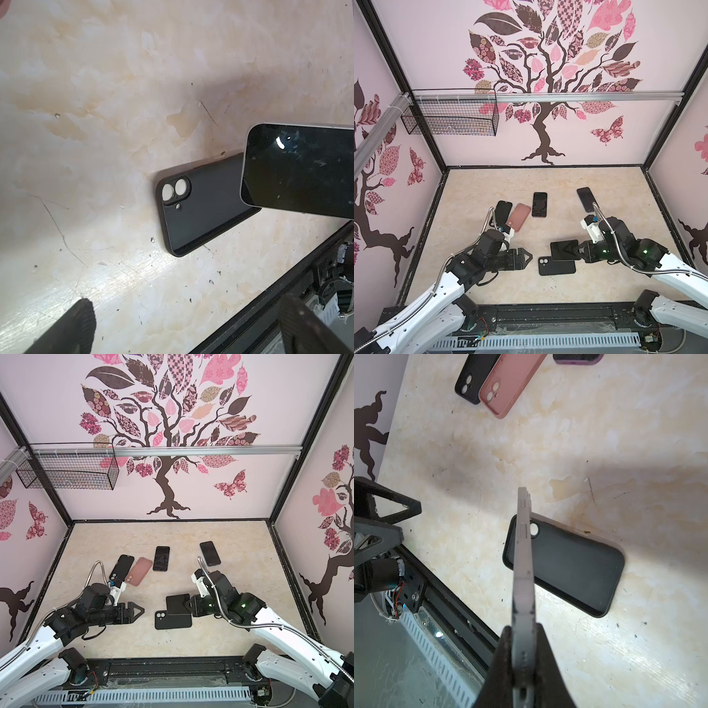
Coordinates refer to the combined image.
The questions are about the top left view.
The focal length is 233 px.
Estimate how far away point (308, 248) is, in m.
0.383
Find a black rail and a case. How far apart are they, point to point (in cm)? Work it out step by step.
Black rail: pixel (245, 328), depth: about 28.7 cm
Case: pixel (205, 212), depth: about 25.5 cm
Gap across the image: about 14.7 cm
Depth gap = 28.7 - 25.5 = 3.2 cm
Distance = sqrt(gap across the image^2 + depth gap^2) = sqrt(14.7^2 + 3.2^2) = 15.0 cm
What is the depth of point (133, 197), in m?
0.209
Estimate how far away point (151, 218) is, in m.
0.219
